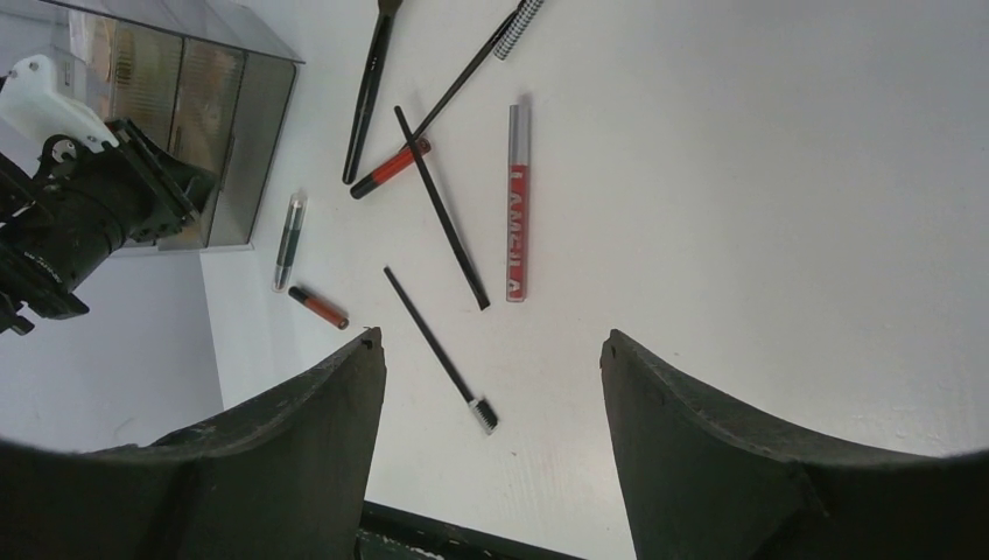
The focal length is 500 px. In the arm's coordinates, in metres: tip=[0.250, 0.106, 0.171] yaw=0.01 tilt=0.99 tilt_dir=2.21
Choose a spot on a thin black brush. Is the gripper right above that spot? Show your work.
Thin black brush: at (478, 405)
Going straight down, the gripper lands at: (699, 278)
Gap right in the picture: about -0.161 m
Gap up in the picture: about -0.114 m
Picture right, in the arm's axes = (cos(yaw), sin(yaw)) = (cos(0.01), sin(0.01)) = (1.000, 0.010)
Picture up, in the arm's axes = (-sin(yaw), cos(yaw)) = (-0.010, 1.000)
Move = gap right * picture right + gap up * picture up = -0.161 * (1.000, 0.010) + (-0.114) * (-0.010, 1.000) = (-0.160, -0.116) m
Target = tip + move = (0.250, 0.106) + (-0.160, -0.116) = (0.090, -0.010) m
Length of the move = sqrt((-0.160)^2 + (-0.116)^2) = 0.198 m
Lined up (within 0.02 m)? 0.198 >= 0.02, so no
